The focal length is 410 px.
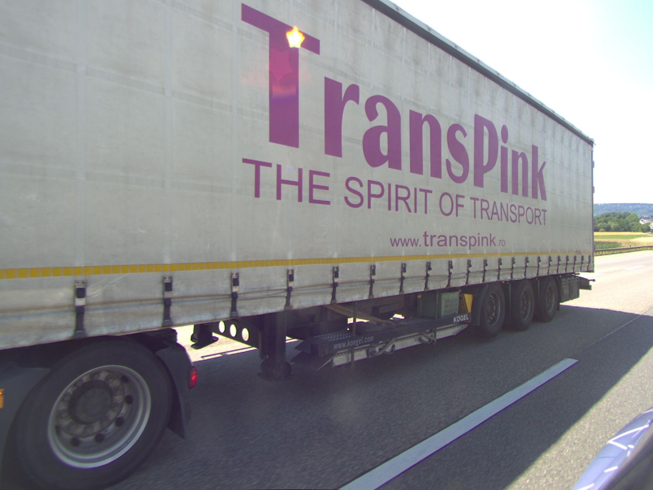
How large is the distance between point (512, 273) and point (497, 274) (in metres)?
0.56

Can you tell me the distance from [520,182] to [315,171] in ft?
15.8

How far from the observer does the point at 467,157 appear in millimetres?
5693

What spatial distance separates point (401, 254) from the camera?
15.2 feet

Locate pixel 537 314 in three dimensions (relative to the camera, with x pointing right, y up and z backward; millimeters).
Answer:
(4183, -1327, -8452)

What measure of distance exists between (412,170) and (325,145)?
1.41 metres

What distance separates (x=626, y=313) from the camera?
29.9 ft

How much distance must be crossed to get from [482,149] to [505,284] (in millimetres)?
2124

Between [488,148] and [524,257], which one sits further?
[524,257]

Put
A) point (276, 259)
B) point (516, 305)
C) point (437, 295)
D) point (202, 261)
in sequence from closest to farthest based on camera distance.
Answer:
1. point (202, 261)
2. point (276, 259)
3. point (437, 295)
4. point (516, 305)

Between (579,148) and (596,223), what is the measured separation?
2.08 metres

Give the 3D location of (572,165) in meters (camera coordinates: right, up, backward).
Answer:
(5.17, 1.62, -8.99)

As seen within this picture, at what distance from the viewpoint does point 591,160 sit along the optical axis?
10086mm

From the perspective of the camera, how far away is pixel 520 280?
292 inches

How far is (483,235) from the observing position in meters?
6.08

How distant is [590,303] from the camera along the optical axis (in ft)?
35.3

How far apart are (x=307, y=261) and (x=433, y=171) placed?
7.77 ft

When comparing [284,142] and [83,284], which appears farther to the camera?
[284,142]

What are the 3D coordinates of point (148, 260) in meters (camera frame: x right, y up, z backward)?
(-1.13, -0.10, -2.49)

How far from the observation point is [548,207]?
7.95 m

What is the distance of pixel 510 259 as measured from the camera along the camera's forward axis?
6765mm

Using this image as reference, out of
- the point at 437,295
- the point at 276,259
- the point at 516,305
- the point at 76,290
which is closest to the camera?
the point at 76,290

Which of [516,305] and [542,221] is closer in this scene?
[516,305]
